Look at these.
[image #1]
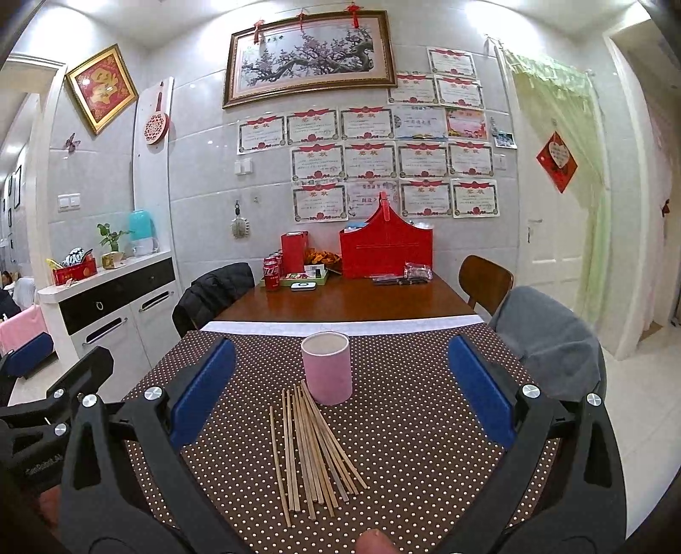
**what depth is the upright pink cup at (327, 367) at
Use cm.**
It's 38.5 centimetres away.

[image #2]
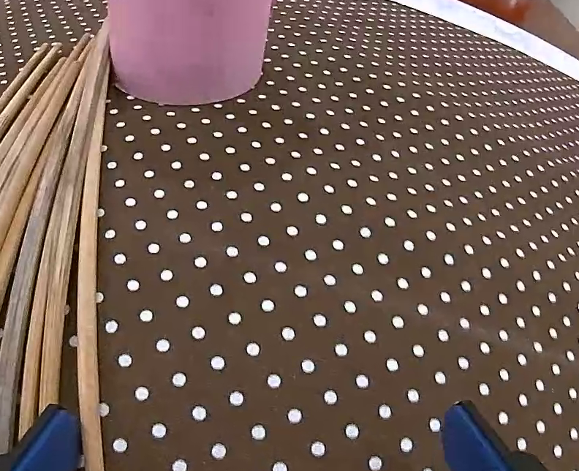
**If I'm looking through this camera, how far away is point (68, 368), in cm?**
Maybe 11.3 centimetres.

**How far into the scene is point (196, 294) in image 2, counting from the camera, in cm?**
Roughly 13.8 centimetres from the viewpoint.

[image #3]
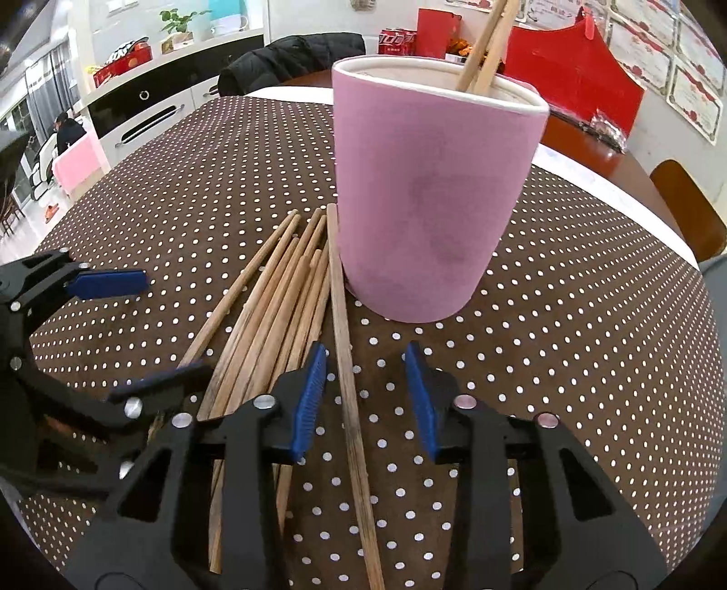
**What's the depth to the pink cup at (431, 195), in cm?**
I'd say 8.1 centimetres.

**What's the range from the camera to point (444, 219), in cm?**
Close to 8.7 centimetres.

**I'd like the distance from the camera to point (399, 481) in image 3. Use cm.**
9.2 centimetres.

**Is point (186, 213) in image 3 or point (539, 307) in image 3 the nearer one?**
It's point (539, 307) in image 3.

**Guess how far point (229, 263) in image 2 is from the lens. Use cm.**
Depth: 14.7 centimetres.

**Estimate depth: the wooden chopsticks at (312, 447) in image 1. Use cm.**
Depth: 30.1 centimetres.

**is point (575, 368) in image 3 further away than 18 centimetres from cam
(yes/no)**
no

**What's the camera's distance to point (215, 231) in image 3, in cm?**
Maybe 17.4 centimetres.

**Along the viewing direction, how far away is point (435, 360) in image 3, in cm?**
Roughly 12.5 centimetres.

